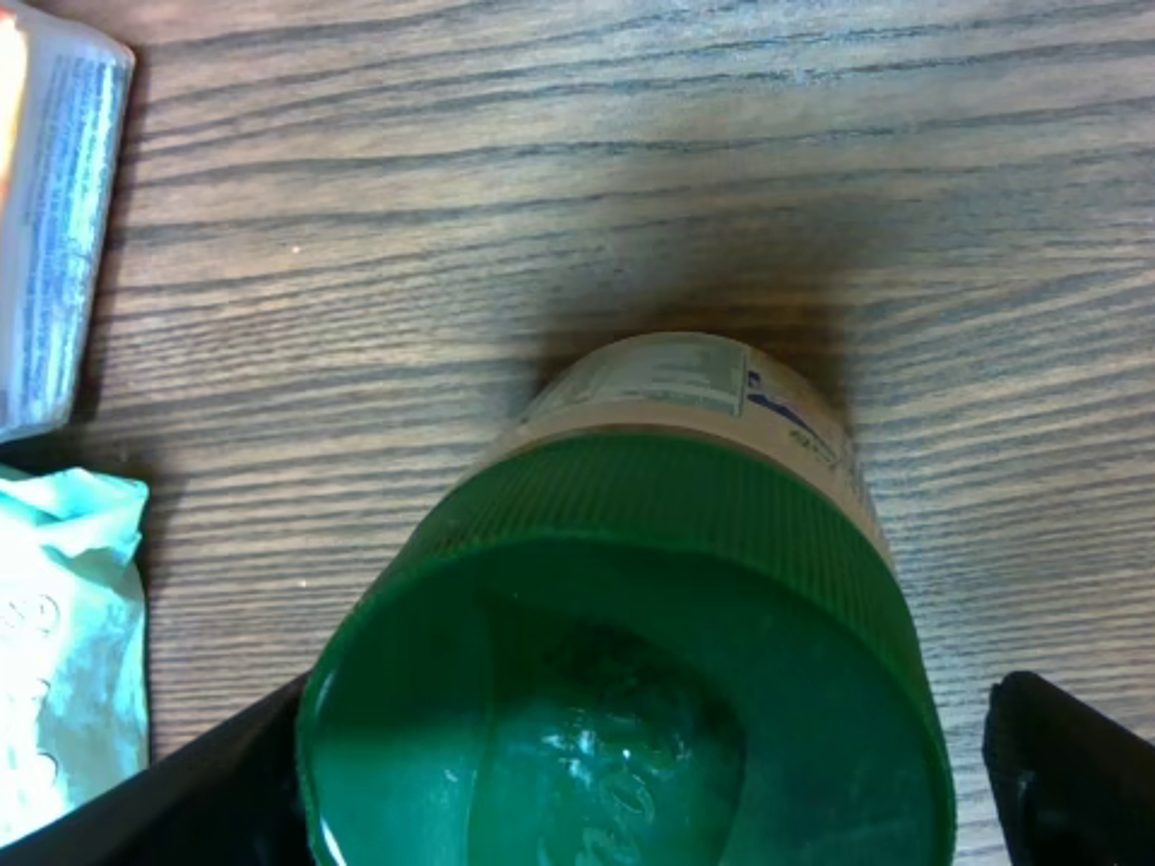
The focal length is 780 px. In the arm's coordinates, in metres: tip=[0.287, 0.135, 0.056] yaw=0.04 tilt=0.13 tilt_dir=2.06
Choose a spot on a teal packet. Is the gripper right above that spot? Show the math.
Teal packet: pixel (34, 722)
Where the gripper would land: (681, 715)
Error right in the image ≈ -0.135 m
Error up in the image ≈ -0.043 m
Image right, in the arm's axes = (cos(yaw), sin(yaw)) = (cos(0.04), sin(0.04)) = (0.999, 0.040)
Image up, in the arm's axes = (-sin(yaw), cos(yaw)) = (-0.040, 0.999)
Move = error right × image right + error up × image up = -0.135 × (0.999, 0.040) + (-0.043) × (-0.040, 0.999) = (-0.133, -0.048) m
Goal = tip + move = (0.287, 0.135) + (-0.133, -0.048) = (0.154, 0.087) m
Distance to move = √((-0.133)² + (-0.048)²) = 0.141 m
Lined up (within 0.02 m)? 0.141 ≥ 0.02, so no
